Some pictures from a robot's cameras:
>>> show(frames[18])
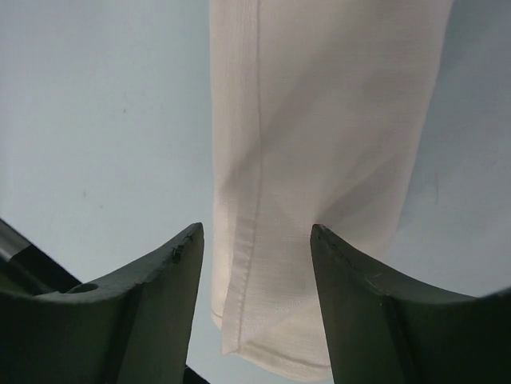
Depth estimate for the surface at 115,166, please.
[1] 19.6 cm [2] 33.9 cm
[1] 19.6 cm
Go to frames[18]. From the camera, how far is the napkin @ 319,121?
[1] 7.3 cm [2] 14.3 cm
[2] 14.3 cm
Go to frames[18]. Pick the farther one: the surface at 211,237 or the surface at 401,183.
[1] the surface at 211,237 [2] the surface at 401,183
[1] the surface at 211,237
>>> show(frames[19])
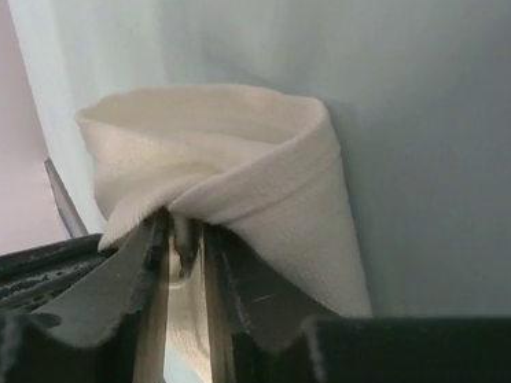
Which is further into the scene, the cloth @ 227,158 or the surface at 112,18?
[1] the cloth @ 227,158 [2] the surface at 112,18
[2] the surface at 112,18
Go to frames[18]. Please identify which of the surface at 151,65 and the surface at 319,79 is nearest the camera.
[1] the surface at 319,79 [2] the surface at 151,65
[1] the surface at 319,79
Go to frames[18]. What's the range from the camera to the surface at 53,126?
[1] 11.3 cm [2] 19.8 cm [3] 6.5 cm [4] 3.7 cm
[2] 19.8 cm
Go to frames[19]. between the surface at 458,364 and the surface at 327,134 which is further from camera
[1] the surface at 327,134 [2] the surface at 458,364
[1] the surface at 327,134
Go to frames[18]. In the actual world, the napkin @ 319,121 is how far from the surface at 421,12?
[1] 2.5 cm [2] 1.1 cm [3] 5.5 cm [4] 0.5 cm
[3] 5.5 cm
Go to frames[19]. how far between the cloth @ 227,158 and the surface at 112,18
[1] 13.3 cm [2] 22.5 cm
[1] 13.3 cm
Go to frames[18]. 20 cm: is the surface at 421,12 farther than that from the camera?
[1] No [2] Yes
[1] No
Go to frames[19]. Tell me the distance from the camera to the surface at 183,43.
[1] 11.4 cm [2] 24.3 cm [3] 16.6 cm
[3] 16.6 cm
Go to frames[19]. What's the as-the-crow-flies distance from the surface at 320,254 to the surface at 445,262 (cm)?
2.5 cm
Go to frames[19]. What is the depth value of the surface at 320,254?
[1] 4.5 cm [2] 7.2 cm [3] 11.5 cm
[3] 11.5 cm
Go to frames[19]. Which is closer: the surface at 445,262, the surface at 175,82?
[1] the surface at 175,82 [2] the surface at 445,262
[2] the surface at 445,262
